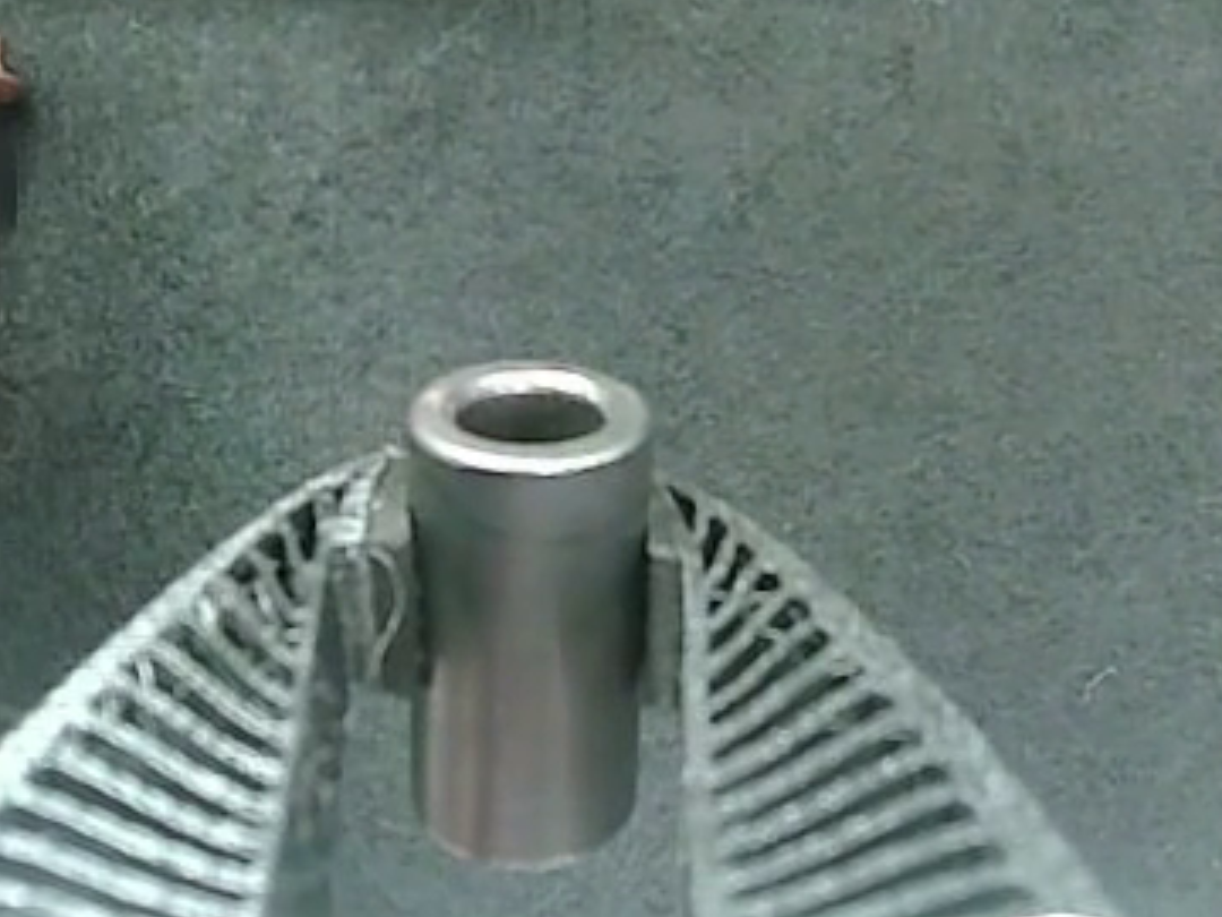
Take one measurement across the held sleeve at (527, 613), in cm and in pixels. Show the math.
Physical span ≈ 1.8 cm
Opposite edges: (422, 613), (646, 613)
Span in pixels = 646 - 422 = 224 px
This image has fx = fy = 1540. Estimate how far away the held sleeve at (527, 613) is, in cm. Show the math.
Depth = focal length · physical span / span in pixels = 1540 · 1.8 / 224 = 12.4 cm
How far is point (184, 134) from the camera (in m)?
0.259
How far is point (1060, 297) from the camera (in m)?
0.227
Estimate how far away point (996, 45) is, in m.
0.239
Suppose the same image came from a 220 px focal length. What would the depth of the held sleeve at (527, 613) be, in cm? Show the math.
Depth = focal length · physical span / span in pixels = 220 · 1.8 / 224 = 1.8 cm
